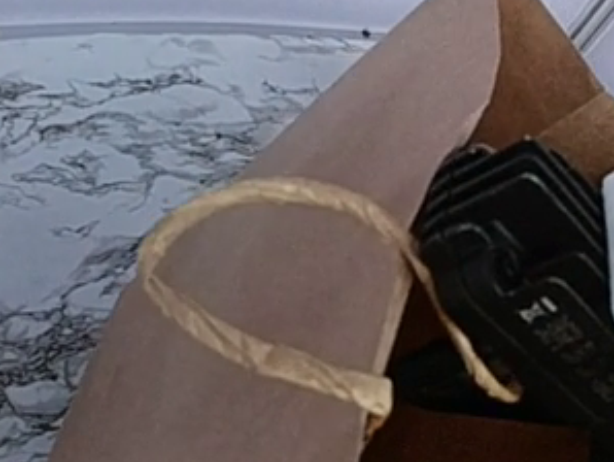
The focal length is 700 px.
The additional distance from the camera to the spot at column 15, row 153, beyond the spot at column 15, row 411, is 11.0 centimetres.
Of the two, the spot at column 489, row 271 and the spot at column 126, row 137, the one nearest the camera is the spot at column 489, row 271.
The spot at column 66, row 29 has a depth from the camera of 59.6 centimetres.
